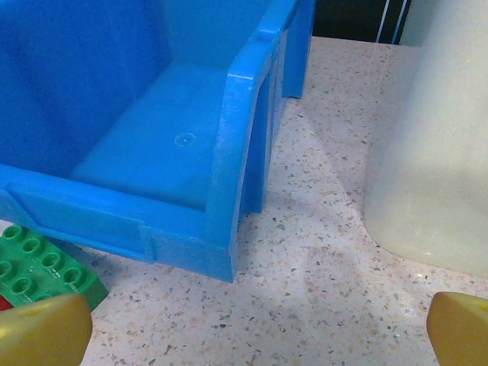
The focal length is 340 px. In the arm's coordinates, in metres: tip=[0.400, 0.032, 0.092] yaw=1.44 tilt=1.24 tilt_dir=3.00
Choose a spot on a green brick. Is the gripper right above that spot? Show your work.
Green brick: pixel (23, 266)
Going straight down, the gripper lands: below the image
Error right in the image ~ -0.116 m
Error up in the image ~ 0.049 m
Image right, in the arm's axes = (cos(yaw), sin(yaw)) = (cos(1.44), sin(1.44)) = (0.130, 0.991)
Image up, in the arm's axes = (-sin(yaw), cos(yaw)) = (-0.991, 0.130)
Move = error right * image right + error up * image up = -0.116 * (0.130, 0.991) + 0.049 * (-0.991, 0.130) = (-0.064, -0.109) m
Target = tip + move = (0.400, 0.032) + (-0.064, -0.109) = (0.336, -0.077) m
Distance to move = sqrt((-0.064)**2 + (-0.109)**2) = 0.126 m
Lined up (within 0.02 m)? 0.126 >= 0.02, so no
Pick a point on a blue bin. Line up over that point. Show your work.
Blue bin: pixel (131, 91)
Going straight down, the gripper lands: below the image
Error right in the image ~ -0.103 m
Error up in the image ~ 0.215 m
Image right, in the arm's axes = (cos(yaw), sin(yaw)) = (cos(1.44), sin(1.44)) = (0.130, 0.991)
Image up, in the arm's axes = (-sin(yaw), cos(yaw)) = (-0.991, 0.130)
Move = error right * image right + error up * image up = -0.103 * (0.130, 0.991) + 0.215 * (-0.991, 0.130) = (-0.226, -0.074) m
Target = tip + move = (0.400, 0.032) + (-0.226, -0.074) = (0.174, -0.042) m
Distance to move = sqrt((-0.226)**2 + (-0.074)**2) = 0.238 m
Already lined up (within 0.02 m)? 0.238 >= 0.02, so no
